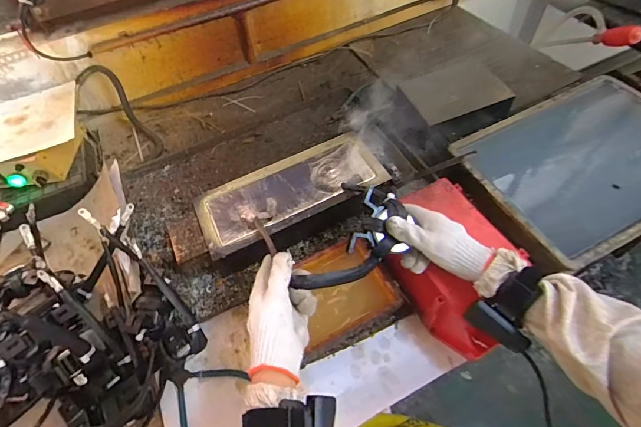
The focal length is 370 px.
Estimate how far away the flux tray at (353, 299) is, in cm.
59.2
